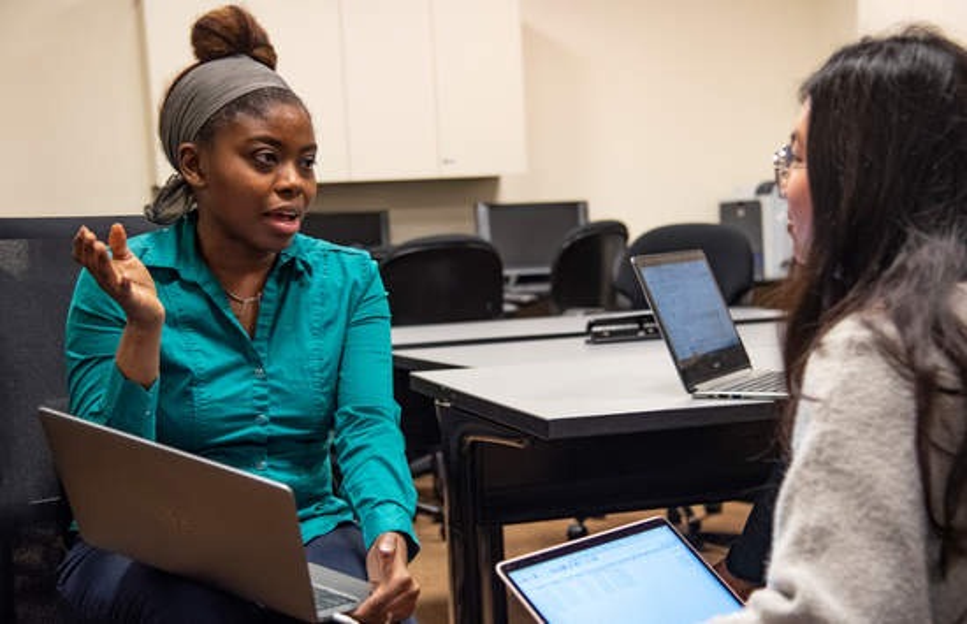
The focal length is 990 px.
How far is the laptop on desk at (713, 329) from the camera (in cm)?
157.1
